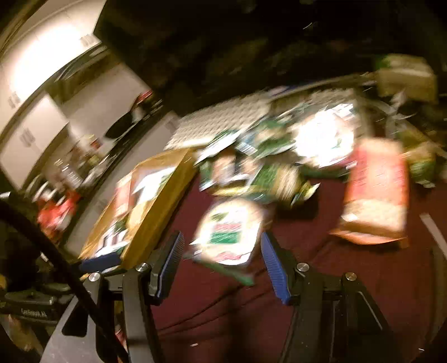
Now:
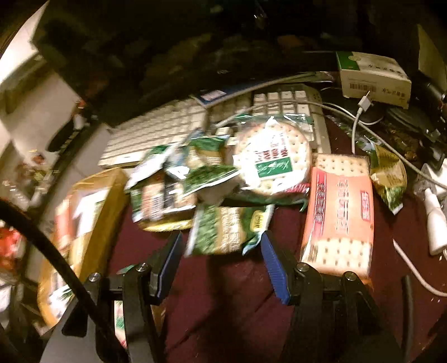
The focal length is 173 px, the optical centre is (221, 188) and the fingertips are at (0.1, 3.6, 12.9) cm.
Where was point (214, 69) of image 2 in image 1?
[274, 70]
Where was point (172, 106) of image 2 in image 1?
[239, 99]
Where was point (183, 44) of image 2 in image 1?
[242, 47]
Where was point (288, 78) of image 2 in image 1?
[338, 79]
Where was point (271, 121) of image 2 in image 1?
[326, 109]
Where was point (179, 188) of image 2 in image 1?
[248, 160]
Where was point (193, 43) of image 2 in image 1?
[251, 47]
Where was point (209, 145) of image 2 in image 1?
[275, 125]
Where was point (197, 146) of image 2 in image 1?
[265, 125]
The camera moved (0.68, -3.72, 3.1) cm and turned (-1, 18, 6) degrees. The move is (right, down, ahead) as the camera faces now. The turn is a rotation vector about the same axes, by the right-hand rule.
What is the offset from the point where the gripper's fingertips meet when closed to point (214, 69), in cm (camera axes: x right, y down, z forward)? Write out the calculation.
Same point in image 1: (274, 70)
Lens distortion: too large to triangulate
Depth by eye ≈ 22.1 cm
Right of the camera ≈ -1.0 cm
Down from the camera ≈ -18.5 cm
From the fingertips = (right, down, depth) − fingertips = (-1.0, -18.5, 22.1) − (0.1, 3.6, 12.9) = (-1.1, -22.1, 9.2) cm
Between the fingers? no
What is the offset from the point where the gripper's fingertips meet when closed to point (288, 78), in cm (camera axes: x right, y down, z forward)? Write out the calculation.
Same point in image 1: (338, 79)
Lens distortion: too large to triangulate
Depth by eye ≈ 19.2 cm
Right of the camera ≈ 9.4 cm
Down from the camera ≈ -15.4 cm
From the fingertips = (right, down, depth) − fingertips = (9.4, -15.4, 19.2) − (0.1, 3.6, 12.9) = (9.3, -19.0, 6.3) cm
Between the fingers? no
